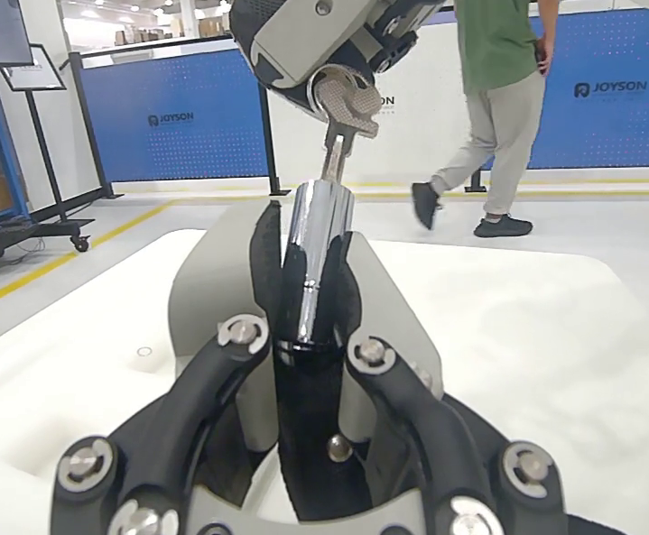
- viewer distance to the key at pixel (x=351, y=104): 0.15 m
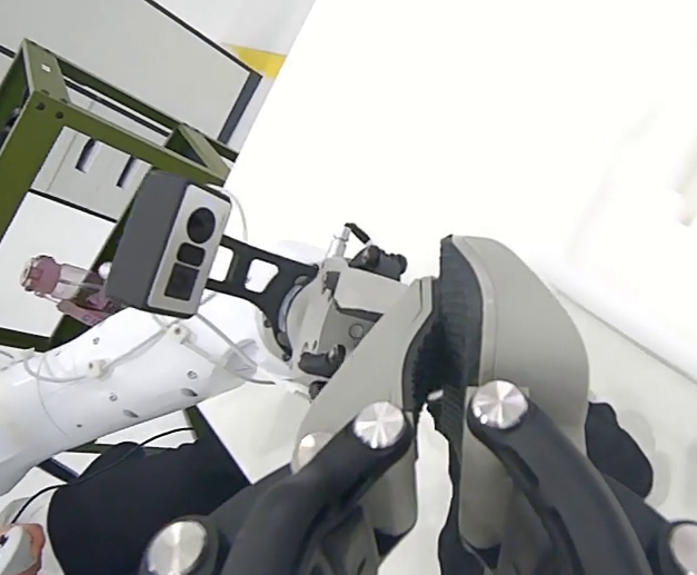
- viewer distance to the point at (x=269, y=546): 0.07 m
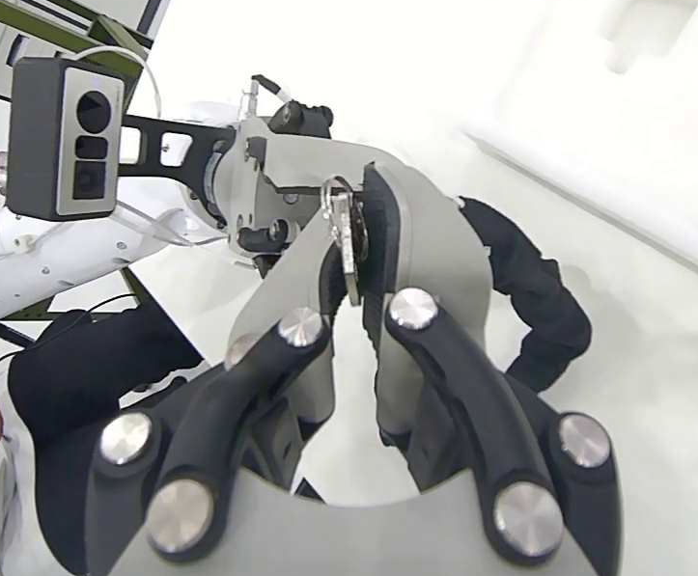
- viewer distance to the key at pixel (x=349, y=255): 0.11 m
